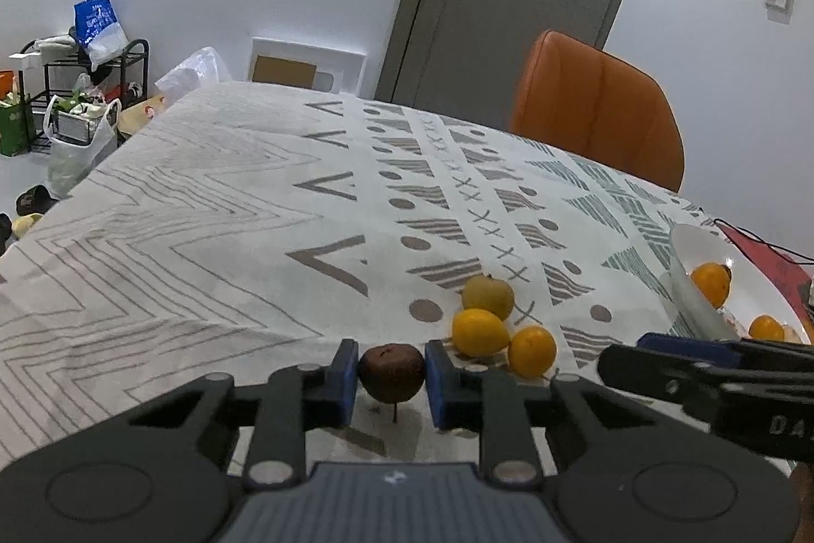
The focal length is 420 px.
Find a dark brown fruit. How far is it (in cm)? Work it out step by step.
Position in the image: (392, 372)
Opposite edges: (371, 396), (419, 352)
Size in pixels = sqrt((419 - 371)^2 + (396 - 352)^2) = 65 px
Actual size ≈ 2.2 cm
Depth = focal length * actual size / size in pixels = 420 * 2.2 / 65 = 14.2 cm
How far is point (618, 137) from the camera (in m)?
0.78
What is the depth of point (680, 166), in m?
0.76
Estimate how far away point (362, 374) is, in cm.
13.3
